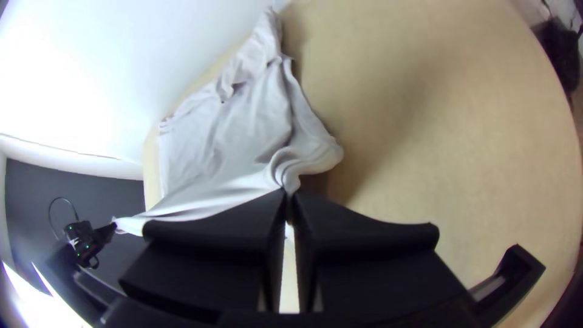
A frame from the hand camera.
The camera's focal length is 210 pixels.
The depth of the surface at <146, 32> is 34.4 cm.
The camera's distance to the surface at <405, 24> comes out to 21.2 cm.
Of the surface at <262, 47> and the surface at <385, 192>, the one with the larger depth is the surface at <262, 47>.
